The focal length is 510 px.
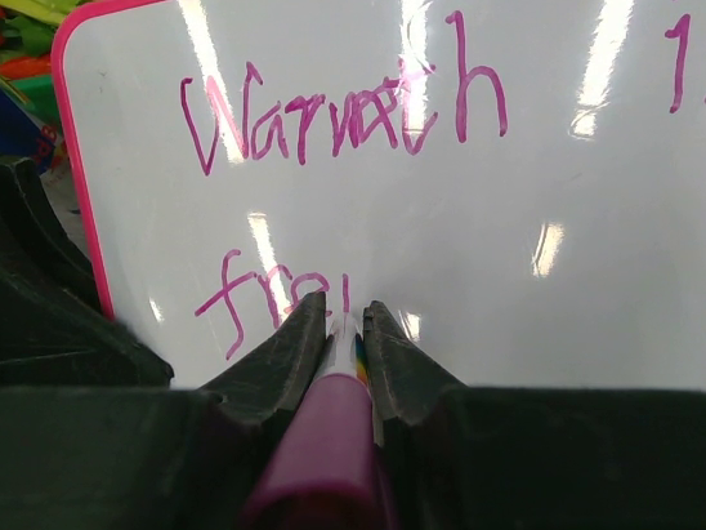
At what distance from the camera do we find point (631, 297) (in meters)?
0.18

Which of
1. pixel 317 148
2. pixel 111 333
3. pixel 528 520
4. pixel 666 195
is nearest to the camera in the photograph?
pixel 528 520

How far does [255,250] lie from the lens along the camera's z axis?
0.21m

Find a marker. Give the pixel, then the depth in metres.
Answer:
[322,451], 0.064 metres

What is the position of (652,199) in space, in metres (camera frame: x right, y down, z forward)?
(0.101, -0.022, 0.168)

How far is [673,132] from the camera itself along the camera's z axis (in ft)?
0.54

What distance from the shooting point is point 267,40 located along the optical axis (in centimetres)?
18.9

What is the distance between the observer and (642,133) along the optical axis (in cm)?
16.5

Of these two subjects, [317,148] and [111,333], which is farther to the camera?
[111,333]

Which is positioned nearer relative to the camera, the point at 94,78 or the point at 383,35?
the point at 383,35

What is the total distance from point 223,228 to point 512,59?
12.9 centimetres

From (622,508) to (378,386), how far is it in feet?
0.19

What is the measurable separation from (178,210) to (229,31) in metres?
0.08

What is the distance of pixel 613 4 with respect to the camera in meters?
0.16

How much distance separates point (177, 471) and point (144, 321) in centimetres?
21.3

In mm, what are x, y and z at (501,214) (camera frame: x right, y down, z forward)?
(54, -18, 182)

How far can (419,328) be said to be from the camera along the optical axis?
7.82 inches

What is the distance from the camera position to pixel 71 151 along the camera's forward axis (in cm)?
22.2
